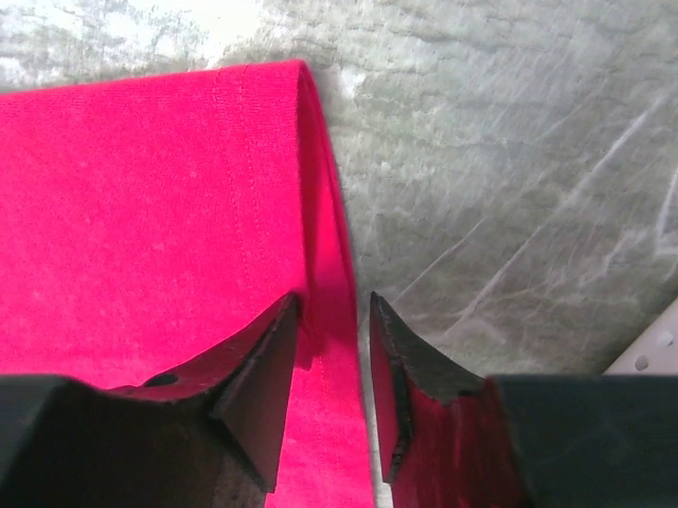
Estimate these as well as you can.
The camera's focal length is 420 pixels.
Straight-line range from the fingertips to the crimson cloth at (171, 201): 6 centimeters.
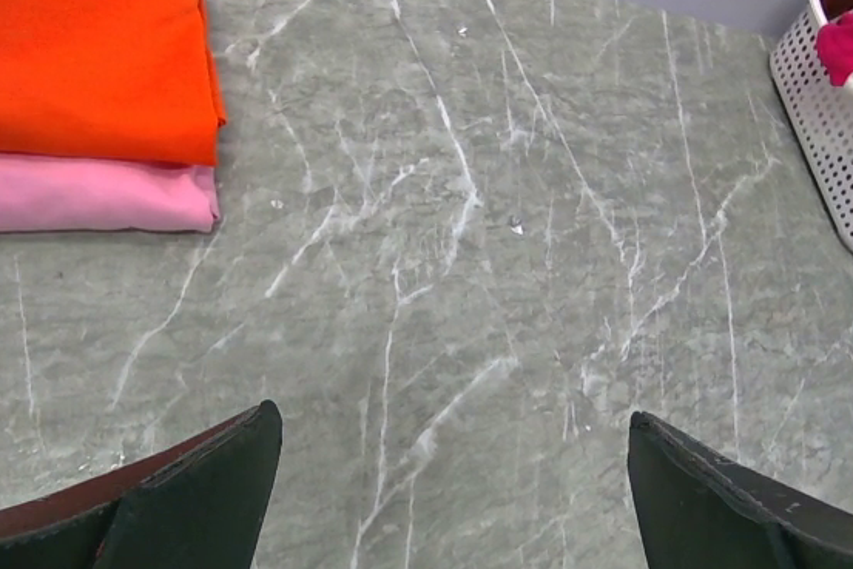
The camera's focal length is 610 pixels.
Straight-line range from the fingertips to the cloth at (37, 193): 28 centimeters.
